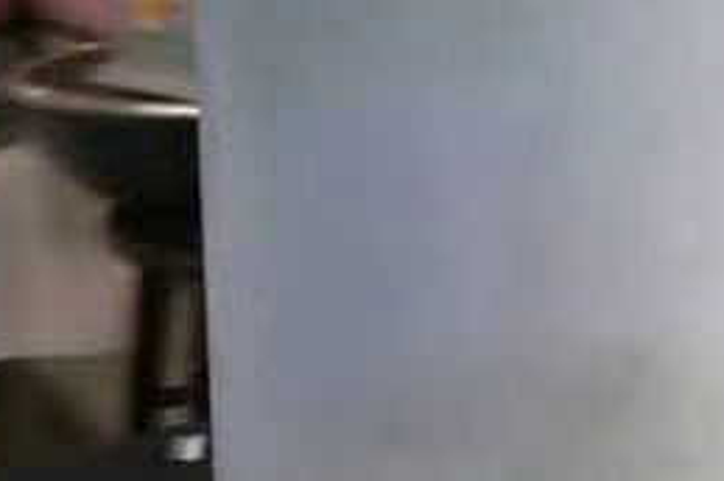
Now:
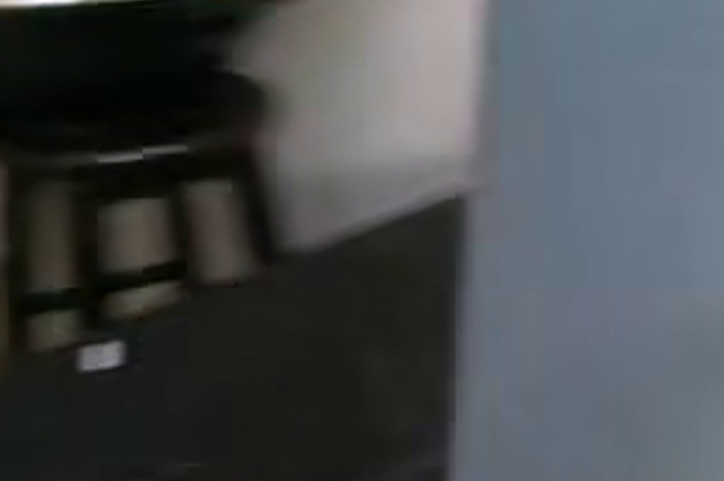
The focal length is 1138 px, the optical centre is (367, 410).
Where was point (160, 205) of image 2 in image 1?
hidden
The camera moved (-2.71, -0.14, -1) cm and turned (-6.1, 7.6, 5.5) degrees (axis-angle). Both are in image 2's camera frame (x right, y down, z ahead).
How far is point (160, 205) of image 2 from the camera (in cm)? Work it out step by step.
Same point in image 1: hidden, so can't triangulate
Depth ≈ 89.9 cm
